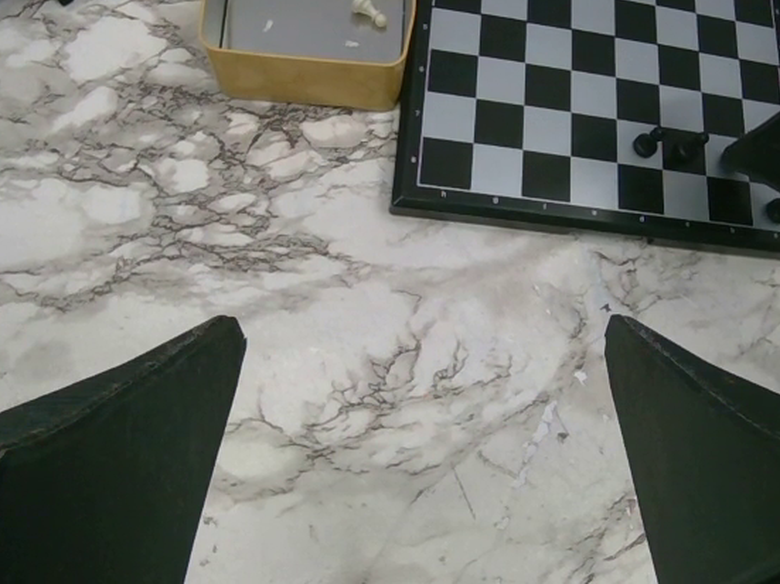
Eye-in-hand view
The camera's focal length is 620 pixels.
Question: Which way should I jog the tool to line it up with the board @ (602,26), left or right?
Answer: For the board @ (602,26), it's right.

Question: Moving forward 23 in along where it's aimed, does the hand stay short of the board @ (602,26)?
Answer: no

